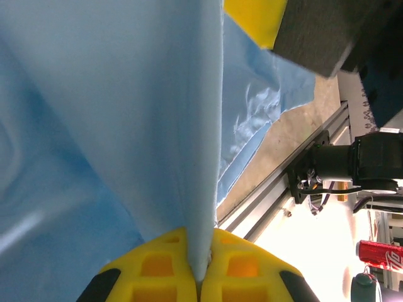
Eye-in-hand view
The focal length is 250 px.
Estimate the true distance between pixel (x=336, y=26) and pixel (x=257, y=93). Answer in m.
approximately 0.176 metres
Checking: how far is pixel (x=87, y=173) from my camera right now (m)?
approximately 0.162 metres
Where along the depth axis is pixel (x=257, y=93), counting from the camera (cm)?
approximately 26.9 centimetres
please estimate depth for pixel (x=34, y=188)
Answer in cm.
approximately 14.0 centimetres
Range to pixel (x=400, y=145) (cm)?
approximately 34.6 centimetres
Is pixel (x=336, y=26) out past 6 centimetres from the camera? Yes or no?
yes
